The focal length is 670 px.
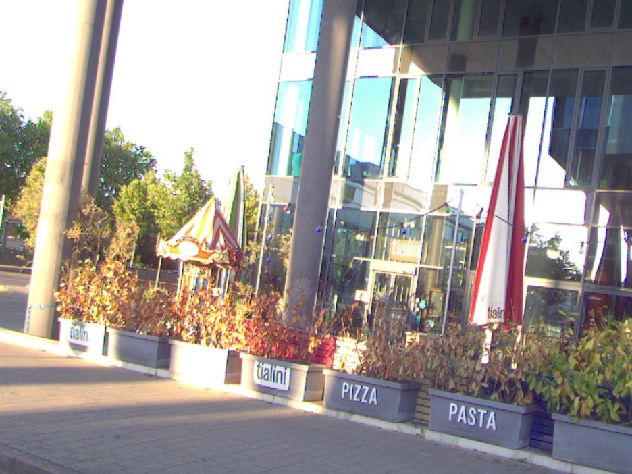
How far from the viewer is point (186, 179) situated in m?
31.5

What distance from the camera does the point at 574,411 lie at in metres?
5.93

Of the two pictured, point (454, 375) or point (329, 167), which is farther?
point (329, 167)

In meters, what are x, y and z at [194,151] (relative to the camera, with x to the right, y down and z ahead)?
(-5.67, -3.81, 32.49)

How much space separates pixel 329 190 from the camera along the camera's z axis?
12.2 meters

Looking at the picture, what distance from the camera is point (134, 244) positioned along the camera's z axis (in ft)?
40.8

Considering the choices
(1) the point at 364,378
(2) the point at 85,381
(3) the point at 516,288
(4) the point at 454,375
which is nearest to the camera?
(4) the point at 454,375

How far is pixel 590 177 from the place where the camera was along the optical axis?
14659 millimetres

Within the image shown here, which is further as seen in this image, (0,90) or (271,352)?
(0,90)

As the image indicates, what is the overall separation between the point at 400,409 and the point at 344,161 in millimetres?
11987

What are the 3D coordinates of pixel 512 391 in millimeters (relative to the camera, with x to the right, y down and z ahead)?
(2049, 1540, 6687)

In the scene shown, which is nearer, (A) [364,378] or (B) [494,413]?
(B) [494,413]

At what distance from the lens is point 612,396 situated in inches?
245

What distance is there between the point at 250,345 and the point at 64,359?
289 cm

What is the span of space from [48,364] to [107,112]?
22.0 ft

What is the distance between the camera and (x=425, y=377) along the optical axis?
6888 millimetres

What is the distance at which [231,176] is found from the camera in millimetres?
15809

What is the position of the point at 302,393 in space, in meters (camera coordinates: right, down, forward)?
(-0.15, 1.75, 7.67)

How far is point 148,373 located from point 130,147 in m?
71.1

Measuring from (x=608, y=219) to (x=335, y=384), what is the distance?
30.6 ft

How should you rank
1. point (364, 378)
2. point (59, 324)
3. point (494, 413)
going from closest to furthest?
point (494, 413) < point (364, 378) < point (59, 324)

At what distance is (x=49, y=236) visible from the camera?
38.8 feet

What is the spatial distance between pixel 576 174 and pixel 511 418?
9.91 m
